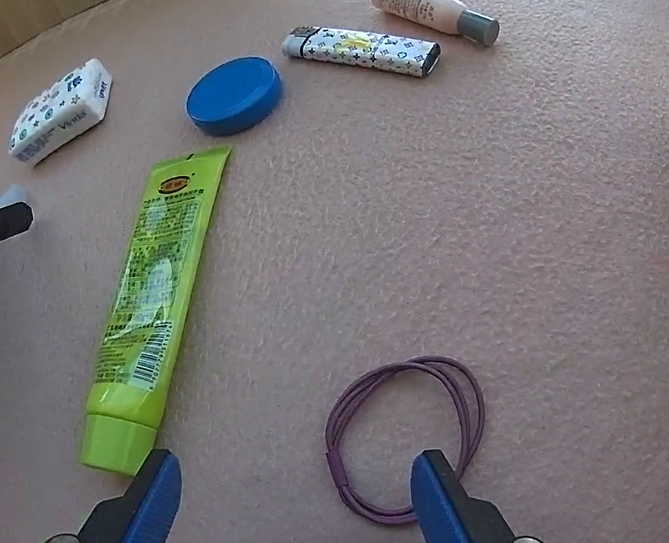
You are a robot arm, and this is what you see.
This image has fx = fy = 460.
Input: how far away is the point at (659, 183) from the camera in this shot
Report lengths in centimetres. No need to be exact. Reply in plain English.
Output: In this image, the depth of the point at (659, 183) is roughly 15 centimetres.
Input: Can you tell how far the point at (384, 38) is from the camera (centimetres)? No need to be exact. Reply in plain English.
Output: The range from the camera to the point at (384, 38) is 21 centimetres.
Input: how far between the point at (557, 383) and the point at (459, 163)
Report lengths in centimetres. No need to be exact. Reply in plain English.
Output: The vector from the point at (557, 383) to the point at (459, 163) has a length of 9 centimetres.
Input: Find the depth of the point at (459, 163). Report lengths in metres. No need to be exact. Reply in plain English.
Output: The point at (459, 163) lies at roughly 0.18 metres from the camera.
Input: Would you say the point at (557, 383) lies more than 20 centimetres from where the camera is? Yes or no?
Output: No.
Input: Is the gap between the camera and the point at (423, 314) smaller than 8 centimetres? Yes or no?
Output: No.
